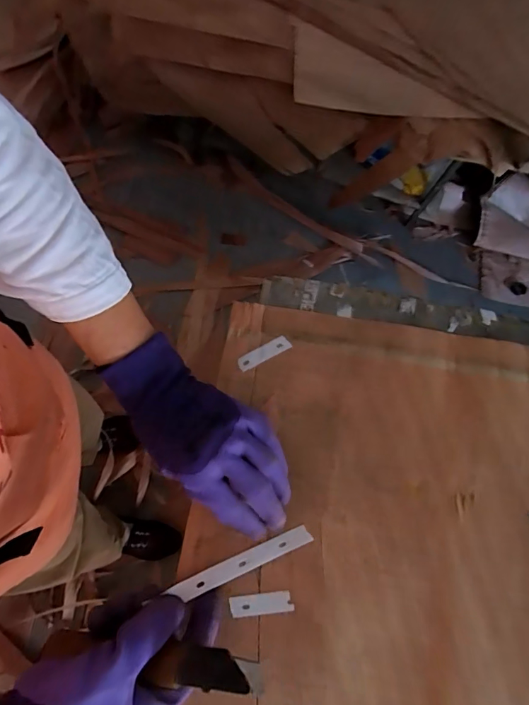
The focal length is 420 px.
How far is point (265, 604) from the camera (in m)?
0.305
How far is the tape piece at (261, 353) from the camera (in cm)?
36.7
